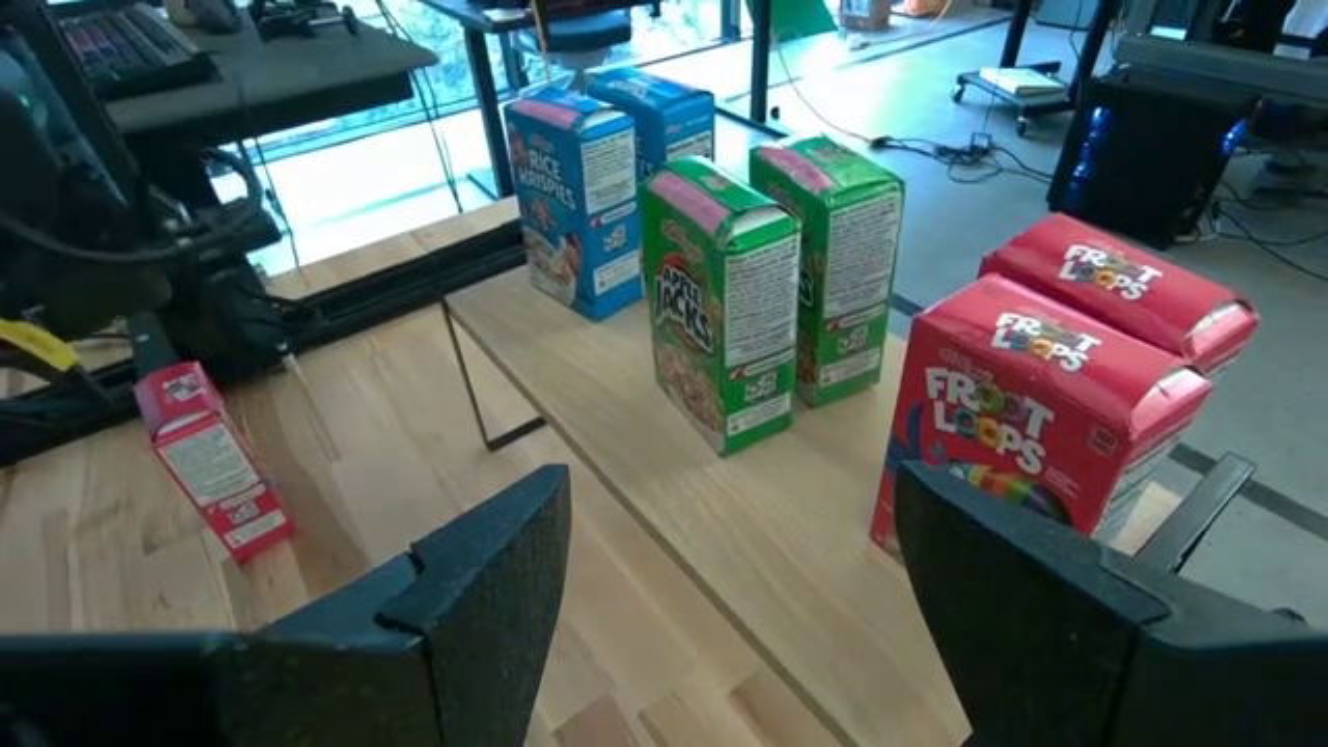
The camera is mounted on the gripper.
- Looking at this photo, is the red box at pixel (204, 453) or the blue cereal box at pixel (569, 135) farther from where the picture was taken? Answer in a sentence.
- Of the red box at pixel (204, 453) and the blue cereal box at pixel (569, 135), the one with the larger depth is the red box.
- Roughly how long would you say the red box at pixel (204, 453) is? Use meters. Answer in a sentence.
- Lengthwise, the red box at pixel (204, 453) comes in at around 0.139 m.
